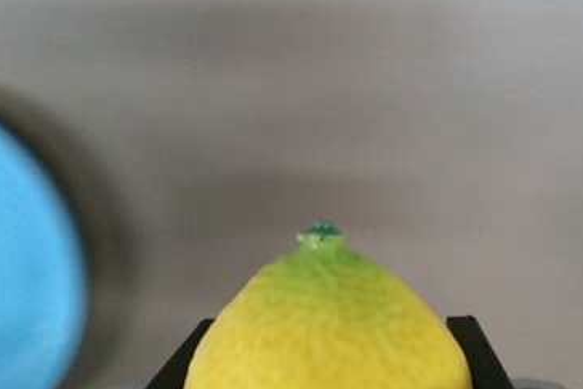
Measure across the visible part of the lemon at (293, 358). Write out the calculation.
Real size ≈ 5.1 cm
Edge pixels: (192, 358), (463, 358)
Size in the image = 463 - 192 = 271 px
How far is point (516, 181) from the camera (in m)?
0.307
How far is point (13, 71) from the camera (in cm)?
30.6
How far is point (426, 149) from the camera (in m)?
0.306
